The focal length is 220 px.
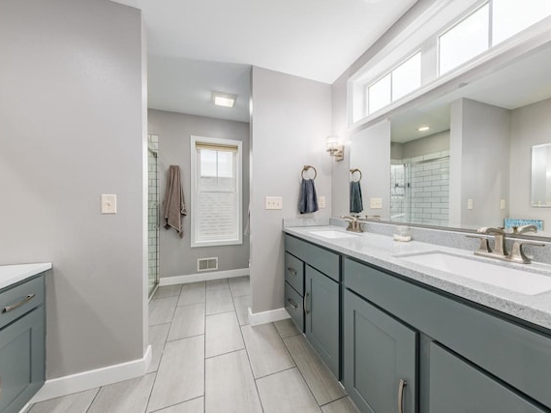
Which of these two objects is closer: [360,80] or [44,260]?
[44,260]

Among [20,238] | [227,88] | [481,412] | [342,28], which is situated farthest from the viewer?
[227,88]

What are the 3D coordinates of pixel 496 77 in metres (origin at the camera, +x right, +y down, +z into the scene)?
(1.12, -0.65, 1.06)

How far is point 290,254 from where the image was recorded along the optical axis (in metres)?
2.03

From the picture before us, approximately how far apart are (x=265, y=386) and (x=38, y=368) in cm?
133

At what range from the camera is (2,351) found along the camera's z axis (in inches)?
42.9

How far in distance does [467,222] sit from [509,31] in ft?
3.28

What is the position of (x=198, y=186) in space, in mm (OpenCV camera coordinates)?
(-1140, -305, 3339)

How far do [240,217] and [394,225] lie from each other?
2.38 metres

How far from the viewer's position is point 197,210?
3314mm

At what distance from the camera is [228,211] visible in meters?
3.52

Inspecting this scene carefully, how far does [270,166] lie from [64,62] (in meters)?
1.57

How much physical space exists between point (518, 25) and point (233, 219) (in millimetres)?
3303

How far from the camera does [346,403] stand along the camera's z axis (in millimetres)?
1262

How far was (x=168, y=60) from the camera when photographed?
2.09m

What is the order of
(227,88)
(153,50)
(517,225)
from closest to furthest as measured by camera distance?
(517,225), (153,50), (227,88)

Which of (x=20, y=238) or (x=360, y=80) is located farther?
(x=360, y=80)

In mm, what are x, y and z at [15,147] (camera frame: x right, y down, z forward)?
(-1529, -349, 1349)

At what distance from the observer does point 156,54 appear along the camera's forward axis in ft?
6.59

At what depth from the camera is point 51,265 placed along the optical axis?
1.40m

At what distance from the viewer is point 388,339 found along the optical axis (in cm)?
92

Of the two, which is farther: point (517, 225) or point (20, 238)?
point (20, 238)

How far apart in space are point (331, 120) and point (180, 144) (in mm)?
2137
